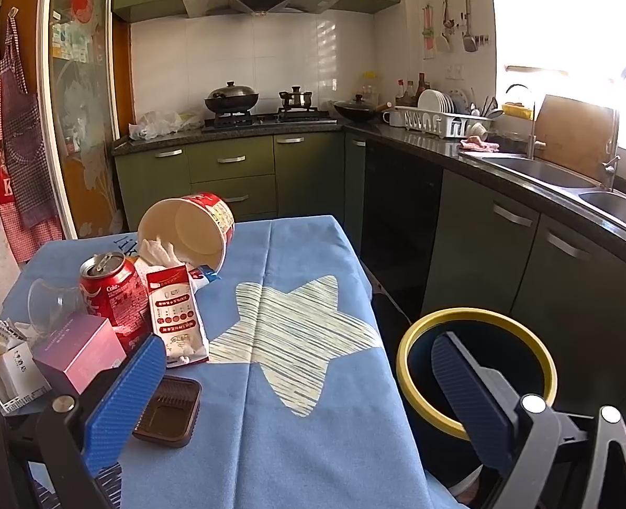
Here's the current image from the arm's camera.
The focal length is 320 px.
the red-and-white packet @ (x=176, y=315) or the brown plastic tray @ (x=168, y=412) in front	brown plastic tray
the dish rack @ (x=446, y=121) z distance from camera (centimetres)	118
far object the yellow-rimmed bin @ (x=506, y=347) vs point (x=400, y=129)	point (x=400, y=129)
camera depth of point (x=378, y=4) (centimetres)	160
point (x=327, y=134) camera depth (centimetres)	165
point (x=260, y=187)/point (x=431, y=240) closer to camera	point (x=431, y=240)
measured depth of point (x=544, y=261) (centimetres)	60
